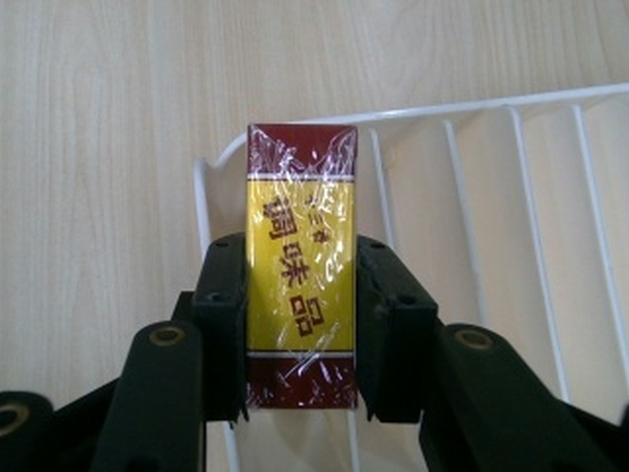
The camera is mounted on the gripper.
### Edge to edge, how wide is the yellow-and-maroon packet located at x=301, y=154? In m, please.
0.022 m.

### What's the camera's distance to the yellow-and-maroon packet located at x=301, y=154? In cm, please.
9.2 cm.

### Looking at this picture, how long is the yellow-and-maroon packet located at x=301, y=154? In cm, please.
6.0 cm.

